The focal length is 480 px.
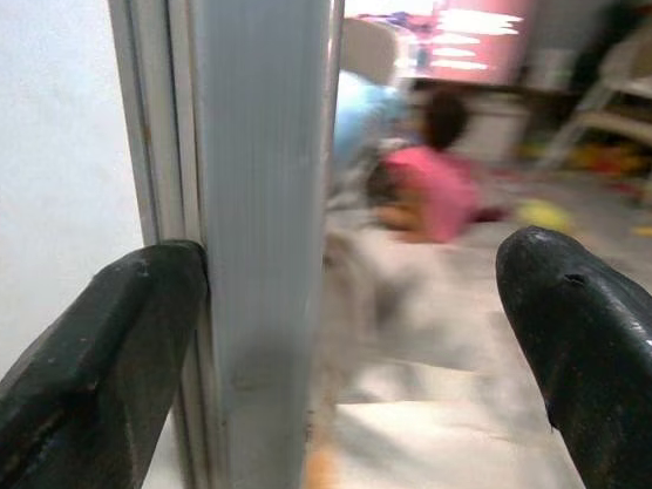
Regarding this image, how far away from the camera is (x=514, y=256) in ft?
0.313

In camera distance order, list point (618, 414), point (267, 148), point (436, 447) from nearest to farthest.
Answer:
point (618, 414)
point (267, 148)
point (436, 447)

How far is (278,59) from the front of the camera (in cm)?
7.9

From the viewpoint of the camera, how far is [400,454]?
0.966 meters

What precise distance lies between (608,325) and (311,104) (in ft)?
0.192

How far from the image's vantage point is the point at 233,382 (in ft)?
0.370

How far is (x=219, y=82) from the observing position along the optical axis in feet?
0.265

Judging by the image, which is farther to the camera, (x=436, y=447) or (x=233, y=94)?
(x=436, y=447)

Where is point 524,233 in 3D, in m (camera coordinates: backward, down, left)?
(-0.097, -0.002, -0.041)

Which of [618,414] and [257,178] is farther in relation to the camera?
[257,178]

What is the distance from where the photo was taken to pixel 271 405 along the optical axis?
11.7 centimetres

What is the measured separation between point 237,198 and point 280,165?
0.011m

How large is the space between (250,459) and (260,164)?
0.264ft

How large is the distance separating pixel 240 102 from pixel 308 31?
0.055ft

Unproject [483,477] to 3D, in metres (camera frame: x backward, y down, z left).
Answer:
(-0.943, 0.459, -0.310)

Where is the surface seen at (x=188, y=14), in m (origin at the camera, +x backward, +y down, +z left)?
(-0.077, -0.038, 0.023)

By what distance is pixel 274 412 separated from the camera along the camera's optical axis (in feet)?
0.389

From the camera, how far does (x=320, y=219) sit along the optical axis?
98mm

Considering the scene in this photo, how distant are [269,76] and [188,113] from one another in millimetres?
17

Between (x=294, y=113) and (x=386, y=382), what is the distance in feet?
3.568

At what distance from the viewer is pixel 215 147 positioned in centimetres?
8.6

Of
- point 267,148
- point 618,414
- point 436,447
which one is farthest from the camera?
point 436,447

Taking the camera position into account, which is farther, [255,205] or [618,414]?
[255,205]
